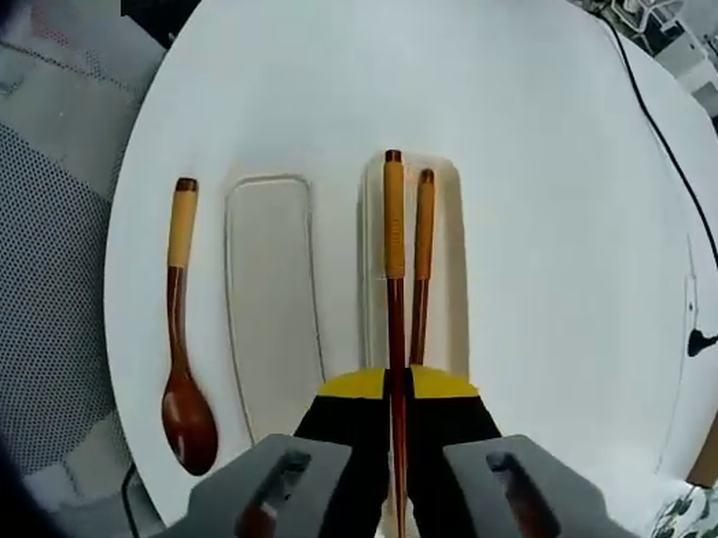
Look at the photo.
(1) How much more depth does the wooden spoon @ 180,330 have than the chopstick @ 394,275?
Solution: 23 mm.
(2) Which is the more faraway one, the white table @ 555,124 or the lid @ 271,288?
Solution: The white table.
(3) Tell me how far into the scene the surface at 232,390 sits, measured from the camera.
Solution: 149 mm.
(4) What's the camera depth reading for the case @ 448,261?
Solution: 155 mm.
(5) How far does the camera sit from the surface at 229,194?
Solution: 159 mm.
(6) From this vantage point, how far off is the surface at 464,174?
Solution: 169 mm.
